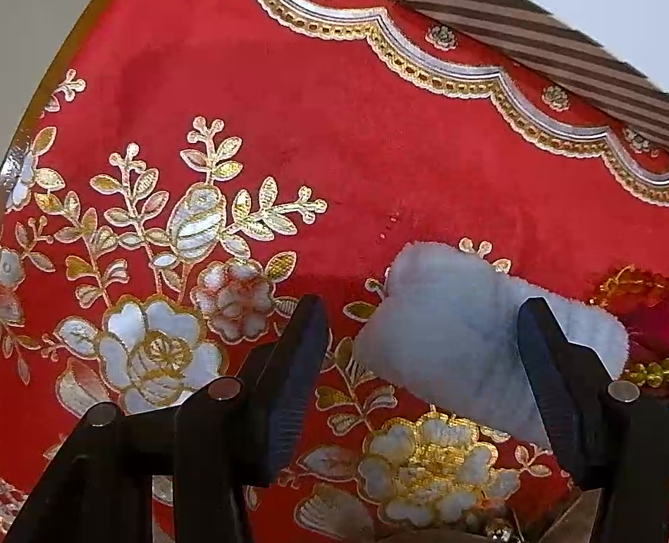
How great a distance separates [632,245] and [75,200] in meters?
0.218

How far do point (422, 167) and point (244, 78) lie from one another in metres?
0.072

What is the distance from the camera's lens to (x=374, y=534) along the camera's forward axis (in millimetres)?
149

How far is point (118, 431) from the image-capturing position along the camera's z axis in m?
0.077

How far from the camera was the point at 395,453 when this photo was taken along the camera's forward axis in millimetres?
148

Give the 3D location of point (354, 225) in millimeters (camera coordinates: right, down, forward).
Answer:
(7, -16, 145)

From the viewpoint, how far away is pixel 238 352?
14.7cm

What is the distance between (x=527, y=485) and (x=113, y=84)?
0.221m

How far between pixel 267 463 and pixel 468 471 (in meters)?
0.104

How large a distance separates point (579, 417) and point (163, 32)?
6.87 inches

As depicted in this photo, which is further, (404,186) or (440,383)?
(404,186)

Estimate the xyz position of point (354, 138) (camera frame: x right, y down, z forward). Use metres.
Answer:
(0.006, -0.046, 0.145)

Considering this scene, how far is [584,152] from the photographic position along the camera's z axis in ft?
0.475

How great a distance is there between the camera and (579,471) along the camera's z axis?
0.064 meters

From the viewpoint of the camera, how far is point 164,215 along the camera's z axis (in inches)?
5.69

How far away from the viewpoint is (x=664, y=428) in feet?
0.189

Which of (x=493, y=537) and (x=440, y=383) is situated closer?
(x=440, y=383)

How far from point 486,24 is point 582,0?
65 millimetres

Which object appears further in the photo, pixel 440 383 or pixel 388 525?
pixel 388 525

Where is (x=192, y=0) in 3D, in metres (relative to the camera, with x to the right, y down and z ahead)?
(-0.060, -0.099, 0.137)

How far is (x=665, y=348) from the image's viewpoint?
12.8cm
